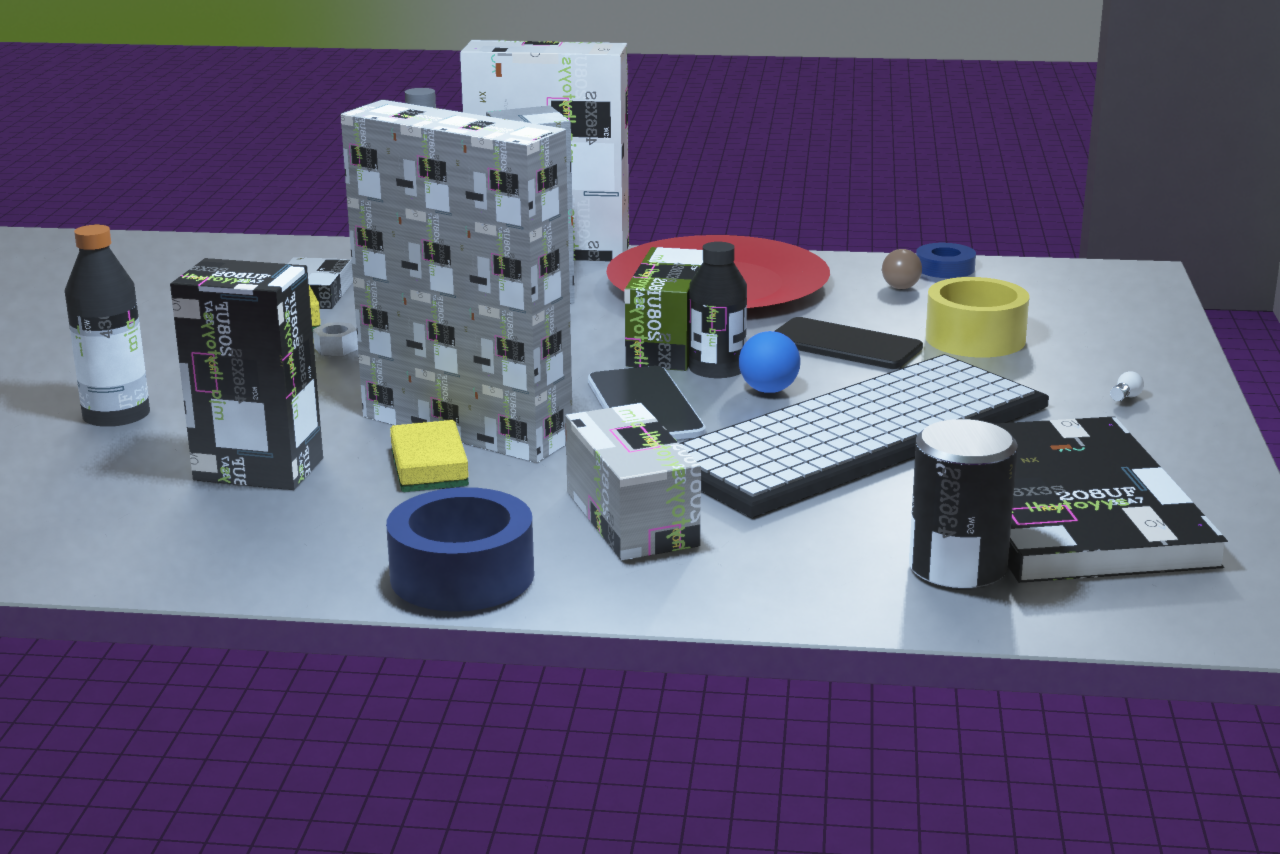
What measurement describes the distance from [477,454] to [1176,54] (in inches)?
101.37

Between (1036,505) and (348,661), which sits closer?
(1036,505)

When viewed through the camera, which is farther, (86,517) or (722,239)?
(722,239)

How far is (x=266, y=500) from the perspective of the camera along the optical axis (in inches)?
60.18

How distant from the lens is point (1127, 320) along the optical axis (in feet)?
6.213

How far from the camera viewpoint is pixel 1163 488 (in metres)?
1.484

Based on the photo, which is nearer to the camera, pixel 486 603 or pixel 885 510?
pixel 486 603

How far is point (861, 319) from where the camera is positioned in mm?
1902

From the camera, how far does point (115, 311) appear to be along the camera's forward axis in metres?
1.630

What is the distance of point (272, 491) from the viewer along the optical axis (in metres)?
1.544

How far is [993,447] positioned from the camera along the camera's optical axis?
135.1 centimetres

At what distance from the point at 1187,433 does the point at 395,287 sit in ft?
2.319

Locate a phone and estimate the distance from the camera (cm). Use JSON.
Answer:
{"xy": [850, 342], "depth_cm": 182.1}

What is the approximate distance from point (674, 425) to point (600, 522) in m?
0.204

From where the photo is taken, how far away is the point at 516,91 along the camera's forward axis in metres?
2.007

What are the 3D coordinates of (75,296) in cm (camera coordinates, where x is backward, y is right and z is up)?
(-162.1, -49.3, 11.4)

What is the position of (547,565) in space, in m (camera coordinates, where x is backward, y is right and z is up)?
(-1.422, -0.071, -0.106)

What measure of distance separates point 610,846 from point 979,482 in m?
1.076
